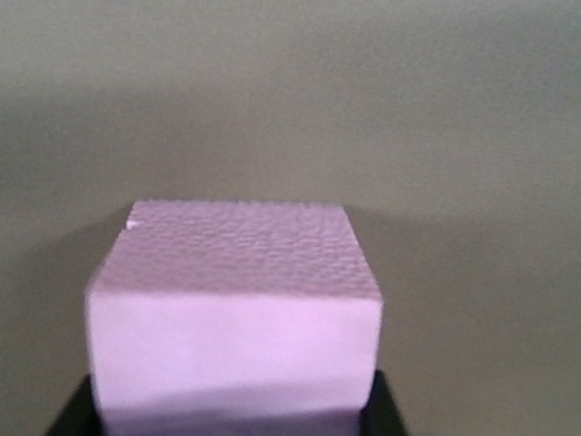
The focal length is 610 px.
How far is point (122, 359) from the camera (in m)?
0.121
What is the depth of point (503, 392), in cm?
19.6
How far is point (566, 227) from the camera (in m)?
0.179
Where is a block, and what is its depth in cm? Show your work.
Position in the image: (235, 310)
Edges: (93, 372), (372, 372)
Size in the image = 372 - 93 = 279 px
Physical size ~ 5.7 cm
Distance from the camera = focal length * physical size / size in the image = 610 * 5.7 / 279 = 12.5 cm
